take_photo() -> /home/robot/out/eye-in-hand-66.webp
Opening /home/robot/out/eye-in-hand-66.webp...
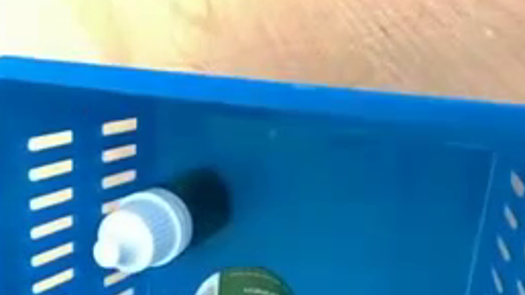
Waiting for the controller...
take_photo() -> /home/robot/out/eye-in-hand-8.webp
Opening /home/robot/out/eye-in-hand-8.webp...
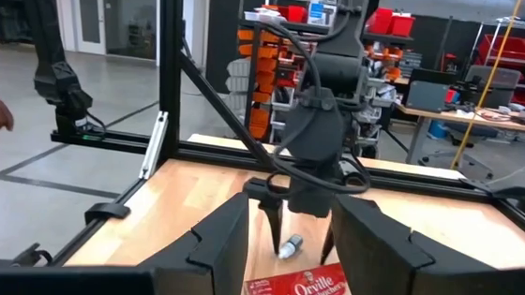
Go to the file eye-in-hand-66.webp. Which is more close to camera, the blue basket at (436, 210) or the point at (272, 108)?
The point at (272, 108) is in front.
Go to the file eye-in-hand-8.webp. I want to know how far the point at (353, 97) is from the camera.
Around 36.3 cm.
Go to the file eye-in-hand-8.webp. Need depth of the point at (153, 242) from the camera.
That's 41.7 cm.
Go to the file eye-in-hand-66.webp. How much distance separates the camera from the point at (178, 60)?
The camera is 17.7 cm from the point at (178, 60).
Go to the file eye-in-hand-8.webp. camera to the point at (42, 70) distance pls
The depth is 63.0 cm.
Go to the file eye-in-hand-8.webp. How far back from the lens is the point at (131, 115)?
Roughly 334.1 cm.
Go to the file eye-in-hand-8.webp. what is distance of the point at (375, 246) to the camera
Maybe 7.3 cm.
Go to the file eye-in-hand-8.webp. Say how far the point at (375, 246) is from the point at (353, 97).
~31.2 cm
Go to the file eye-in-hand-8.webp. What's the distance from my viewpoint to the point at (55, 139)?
Maybe 68.8 cm.
